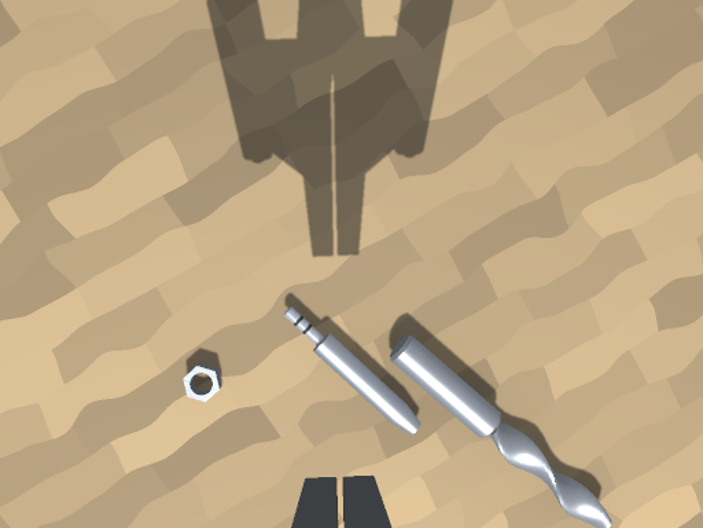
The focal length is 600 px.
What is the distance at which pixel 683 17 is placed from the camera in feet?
0.603

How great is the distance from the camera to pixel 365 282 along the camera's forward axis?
7.23 inches

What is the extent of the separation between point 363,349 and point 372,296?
0.055 feet

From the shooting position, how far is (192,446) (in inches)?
7.23

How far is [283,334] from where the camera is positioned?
18.3 cm

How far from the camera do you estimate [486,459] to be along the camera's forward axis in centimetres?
18.8

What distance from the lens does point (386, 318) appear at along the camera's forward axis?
0.184 meters

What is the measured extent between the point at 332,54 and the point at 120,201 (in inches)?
3.02

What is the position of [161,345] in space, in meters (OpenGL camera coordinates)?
(-0.057, -0.025, -0.182)

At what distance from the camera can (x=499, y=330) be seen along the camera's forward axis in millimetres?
186

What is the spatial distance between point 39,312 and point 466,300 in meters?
0.128

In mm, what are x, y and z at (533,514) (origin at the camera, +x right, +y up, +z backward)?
(57, -79, -190)

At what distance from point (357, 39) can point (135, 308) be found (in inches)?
4.09

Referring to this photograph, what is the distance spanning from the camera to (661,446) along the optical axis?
0.191 metres
